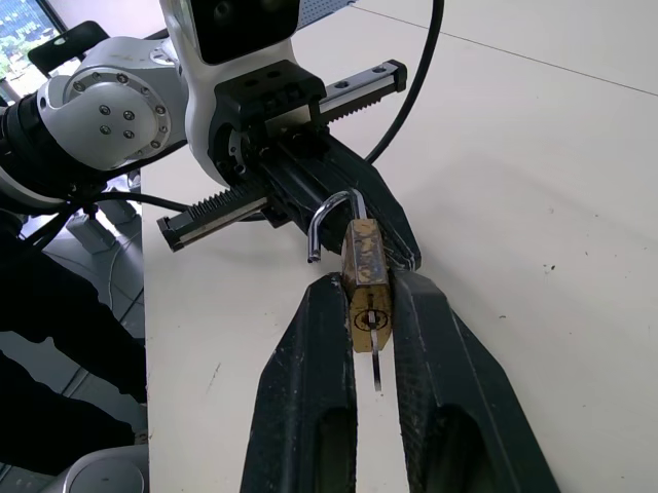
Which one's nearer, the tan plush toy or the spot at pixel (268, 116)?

I can't spot any tan plush toy.

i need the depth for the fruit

I'd need a view that shows the fruit, and this one doesn't.

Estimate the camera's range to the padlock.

I'd estimate 89 mm.

